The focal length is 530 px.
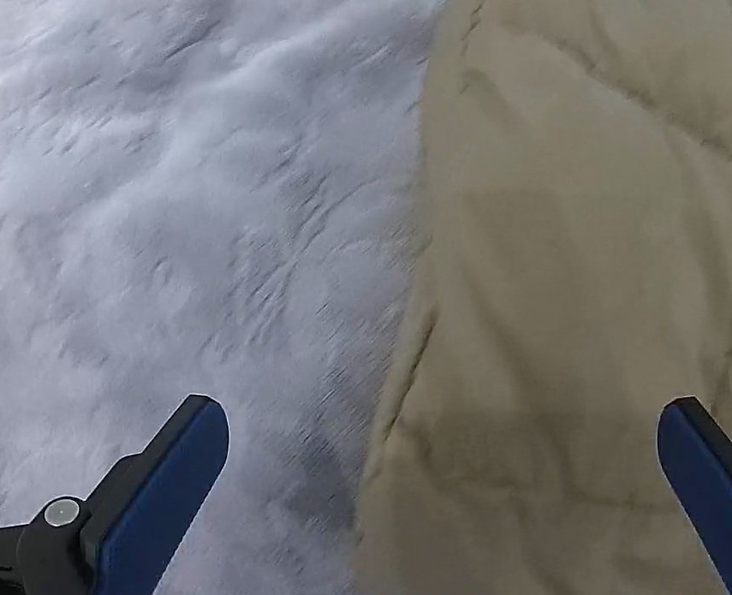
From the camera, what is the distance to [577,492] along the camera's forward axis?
0.448 ft

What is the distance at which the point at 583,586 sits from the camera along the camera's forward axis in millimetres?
138

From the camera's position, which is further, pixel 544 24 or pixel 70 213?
pixel 70 213

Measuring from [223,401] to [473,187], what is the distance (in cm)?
10.8

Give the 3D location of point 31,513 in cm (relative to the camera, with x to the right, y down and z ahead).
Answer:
(-12.8, 8.3, 15.8)

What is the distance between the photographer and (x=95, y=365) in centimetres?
16.9

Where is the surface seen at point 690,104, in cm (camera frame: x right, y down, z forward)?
(10.9, -6.5, 14.7)

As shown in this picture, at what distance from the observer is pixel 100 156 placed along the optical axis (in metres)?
0.176

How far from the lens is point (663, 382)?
0.440 feet

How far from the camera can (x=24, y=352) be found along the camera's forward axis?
0.538ft

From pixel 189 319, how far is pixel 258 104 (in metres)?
0.082

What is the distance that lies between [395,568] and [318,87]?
0.168 metres

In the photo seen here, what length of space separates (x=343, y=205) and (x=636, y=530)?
14.7 cm

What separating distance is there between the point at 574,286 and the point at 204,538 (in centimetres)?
14.8

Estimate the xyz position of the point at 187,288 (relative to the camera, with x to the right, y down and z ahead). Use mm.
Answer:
(-62, -2, 176)

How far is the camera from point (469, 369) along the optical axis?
135 mm

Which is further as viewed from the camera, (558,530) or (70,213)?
(70,213)

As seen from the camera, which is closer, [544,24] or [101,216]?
[544,24]

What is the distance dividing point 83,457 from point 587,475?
0.545 ft

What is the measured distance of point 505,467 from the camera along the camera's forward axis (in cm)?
13.6

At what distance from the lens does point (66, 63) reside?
17.7 cm
